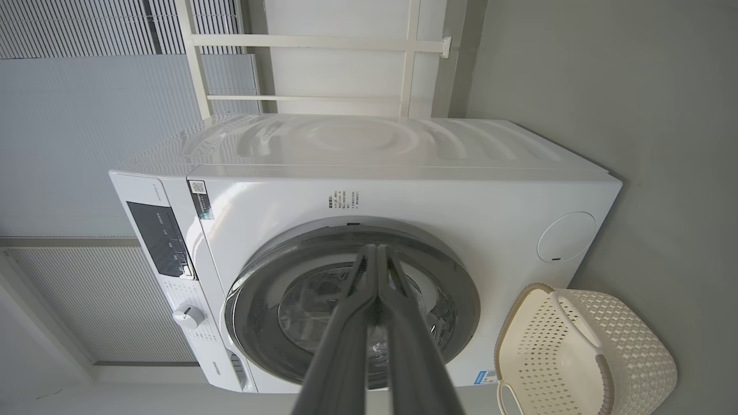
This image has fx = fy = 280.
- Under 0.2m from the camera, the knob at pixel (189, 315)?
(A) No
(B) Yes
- A
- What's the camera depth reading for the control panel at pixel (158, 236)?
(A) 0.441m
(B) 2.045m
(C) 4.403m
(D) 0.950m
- A
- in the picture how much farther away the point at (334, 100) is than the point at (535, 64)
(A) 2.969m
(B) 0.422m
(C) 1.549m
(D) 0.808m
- B
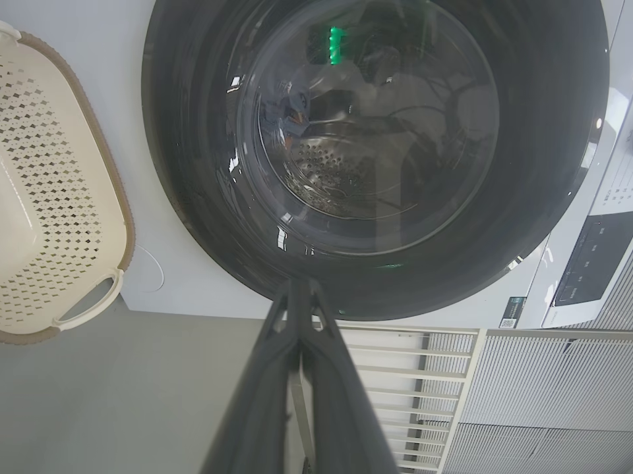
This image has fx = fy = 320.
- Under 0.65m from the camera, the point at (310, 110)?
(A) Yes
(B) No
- A
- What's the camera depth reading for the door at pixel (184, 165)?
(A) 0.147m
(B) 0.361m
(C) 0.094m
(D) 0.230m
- B
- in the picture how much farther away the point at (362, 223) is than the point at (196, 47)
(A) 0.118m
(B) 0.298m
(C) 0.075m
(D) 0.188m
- A
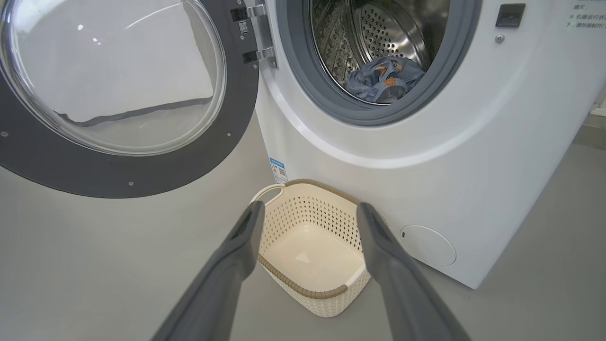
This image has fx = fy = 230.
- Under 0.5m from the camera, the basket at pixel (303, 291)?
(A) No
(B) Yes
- B
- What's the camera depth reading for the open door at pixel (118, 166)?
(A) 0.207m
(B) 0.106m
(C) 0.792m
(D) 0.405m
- D
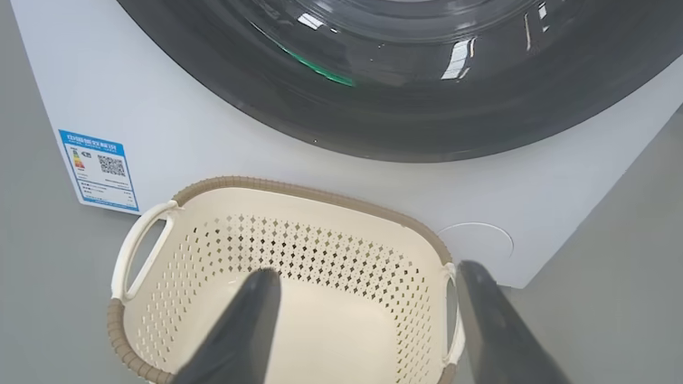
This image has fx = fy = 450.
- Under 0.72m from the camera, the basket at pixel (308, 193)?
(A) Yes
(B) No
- A
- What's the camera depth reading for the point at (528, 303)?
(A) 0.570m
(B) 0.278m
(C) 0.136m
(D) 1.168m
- A
